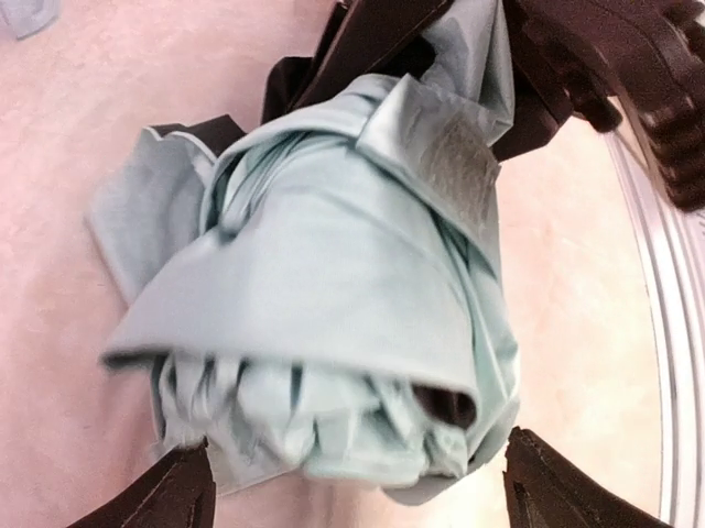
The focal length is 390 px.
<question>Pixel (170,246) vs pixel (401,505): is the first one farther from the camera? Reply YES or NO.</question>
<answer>YES</answer>
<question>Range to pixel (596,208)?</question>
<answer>23.9 centimeters</answer>
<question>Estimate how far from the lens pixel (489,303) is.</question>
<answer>8.3 centimeters</answer>
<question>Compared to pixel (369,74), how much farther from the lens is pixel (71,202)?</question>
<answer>9.0 centimeters</answer>
